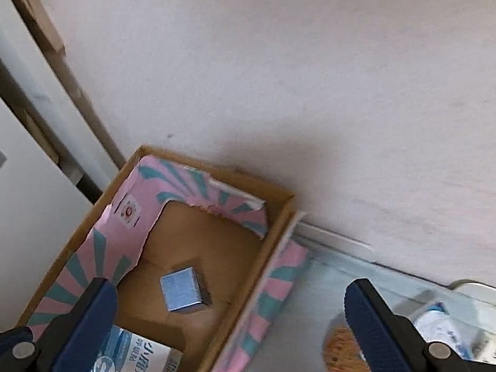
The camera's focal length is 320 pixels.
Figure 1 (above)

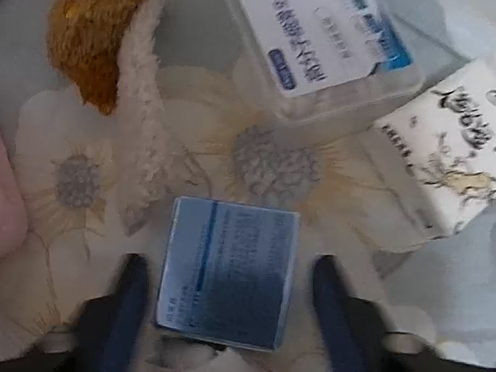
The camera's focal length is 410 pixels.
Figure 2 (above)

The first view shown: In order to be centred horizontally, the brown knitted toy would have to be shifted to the left.
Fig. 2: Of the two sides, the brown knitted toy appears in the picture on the left.
